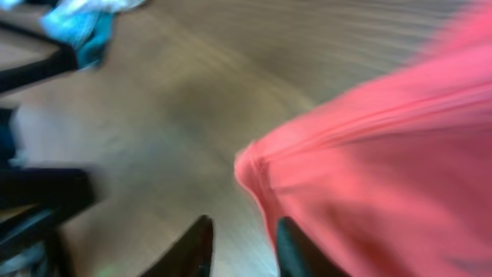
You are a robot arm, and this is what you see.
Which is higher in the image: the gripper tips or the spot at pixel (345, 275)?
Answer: the gripper tips
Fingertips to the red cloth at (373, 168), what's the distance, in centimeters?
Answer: 8.9
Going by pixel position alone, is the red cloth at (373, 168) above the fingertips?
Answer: yes
